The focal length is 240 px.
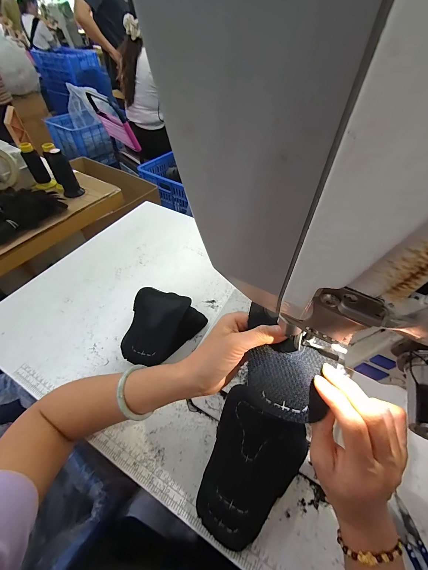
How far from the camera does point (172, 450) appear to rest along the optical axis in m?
0.337

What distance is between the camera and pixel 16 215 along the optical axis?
1.985ft

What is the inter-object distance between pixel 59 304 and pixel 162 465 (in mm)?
352

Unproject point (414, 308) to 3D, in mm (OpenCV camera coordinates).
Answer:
(84, 10, 101)

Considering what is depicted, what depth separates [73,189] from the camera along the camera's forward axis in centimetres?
70.5

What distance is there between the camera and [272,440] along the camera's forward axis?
30.6cm

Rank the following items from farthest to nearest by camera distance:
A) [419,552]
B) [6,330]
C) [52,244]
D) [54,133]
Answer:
1. [54,133]
2. [52,244]
3. [6,330]
4. [419,552]

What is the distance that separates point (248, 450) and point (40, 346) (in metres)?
0.386

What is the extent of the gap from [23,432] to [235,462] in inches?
9.86

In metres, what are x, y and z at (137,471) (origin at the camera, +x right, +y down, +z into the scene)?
(-0.102, 0.249, 0.322)

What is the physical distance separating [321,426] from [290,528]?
0.186m

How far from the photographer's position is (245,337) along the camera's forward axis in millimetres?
236

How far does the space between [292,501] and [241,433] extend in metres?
0.104

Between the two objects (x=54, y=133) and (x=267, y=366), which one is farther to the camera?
(x=54, y=133)

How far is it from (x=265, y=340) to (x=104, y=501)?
1.481 feet

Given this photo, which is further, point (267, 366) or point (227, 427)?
point (227, 427)

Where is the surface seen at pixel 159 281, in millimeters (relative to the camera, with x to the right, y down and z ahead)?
(-122, -8, 541)

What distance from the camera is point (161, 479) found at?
1.041ft

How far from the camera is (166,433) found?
35.0 cm

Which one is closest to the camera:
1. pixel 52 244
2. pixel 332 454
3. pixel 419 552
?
pixel 332 454

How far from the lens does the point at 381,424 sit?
0.182 m

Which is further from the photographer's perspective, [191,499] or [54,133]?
[54,133]

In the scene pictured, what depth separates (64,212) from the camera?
0.657 meters
